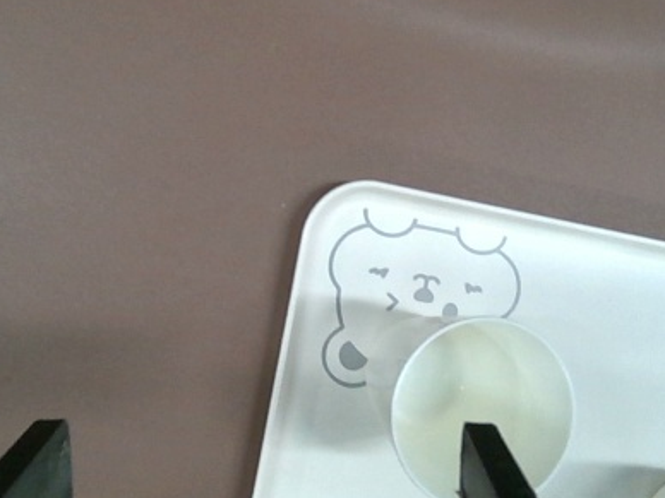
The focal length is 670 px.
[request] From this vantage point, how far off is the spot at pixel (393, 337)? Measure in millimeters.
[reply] I'd say 336 millimeters.
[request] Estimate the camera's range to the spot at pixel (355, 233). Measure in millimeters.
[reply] Roughly 337 millimeters.
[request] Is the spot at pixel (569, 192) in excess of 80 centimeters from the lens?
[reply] no
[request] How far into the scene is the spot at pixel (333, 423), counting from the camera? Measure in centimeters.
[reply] Depth: 33.7 centimeters.
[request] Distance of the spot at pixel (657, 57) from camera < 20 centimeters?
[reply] no
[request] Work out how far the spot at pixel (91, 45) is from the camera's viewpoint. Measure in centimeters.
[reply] The depth is 31.5 centimeters.
